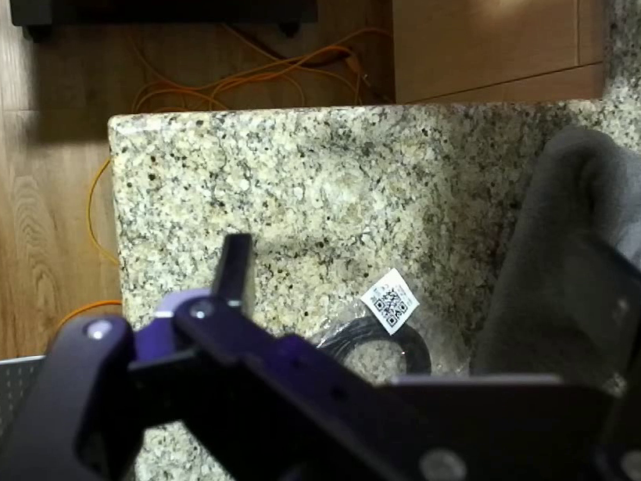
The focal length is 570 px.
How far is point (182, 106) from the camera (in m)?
1.366
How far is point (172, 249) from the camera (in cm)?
55.6
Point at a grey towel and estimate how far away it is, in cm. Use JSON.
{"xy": [599, 192], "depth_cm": 61.2}
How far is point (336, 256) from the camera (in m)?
0.597
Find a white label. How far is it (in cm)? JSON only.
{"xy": [390, 299], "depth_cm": 58.9}
